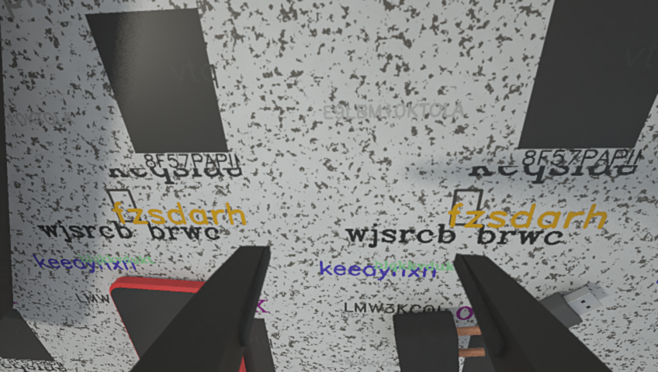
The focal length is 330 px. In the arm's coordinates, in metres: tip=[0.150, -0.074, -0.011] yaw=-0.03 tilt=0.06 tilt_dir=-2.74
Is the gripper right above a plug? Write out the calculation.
Plug: pixel (431, 342)
Spot straight below the gripper: (361, 172)
Error right in the picture ≈ 0.044 m
Error up in the picture ≈ -0.088 m
Picture right, in the arm's axes = (cos(yaw), sin(yaw)) = (cos(-0.03), sin(-0.03)) = (1.000, -0.030)
Picture up, in the arm's axes = (-sin(yaw), cos(yaw)) = (0.030, 1.000)
Move = error right * picture right + error up * picture up = 0.044 * (1.000, -0.030) + (-0.088) * (0.030, 1.000) = (0.041, -0.089) m
Goal = tip + move = (0.150, -0.074) + (0.041, -0.089) = (0.191, -0.163) m
Length of the move = sqrt(0.041^2 + (-0.089)^2) = 0.098 m
Lined up (within 0.02 m)? 0.098 >= 0.02, so no
